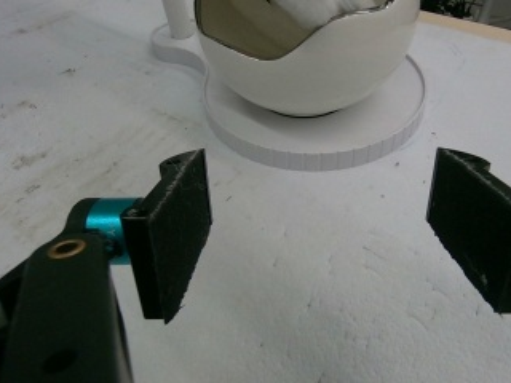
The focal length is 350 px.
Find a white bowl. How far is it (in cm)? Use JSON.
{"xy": [305, 72], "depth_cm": 17.9}
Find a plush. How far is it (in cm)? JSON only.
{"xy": [312, 18], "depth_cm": 16.0}
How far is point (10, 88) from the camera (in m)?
0.296
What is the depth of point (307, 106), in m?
0.205
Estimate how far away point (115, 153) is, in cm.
23.7
